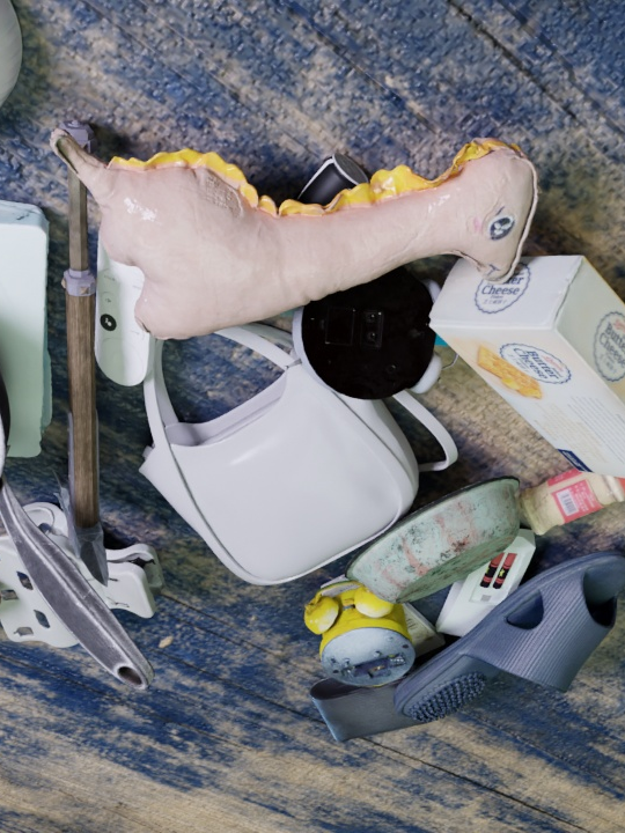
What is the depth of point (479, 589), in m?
0.933
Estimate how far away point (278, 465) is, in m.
0.748
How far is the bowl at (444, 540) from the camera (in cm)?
84.0
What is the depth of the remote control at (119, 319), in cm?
72.6
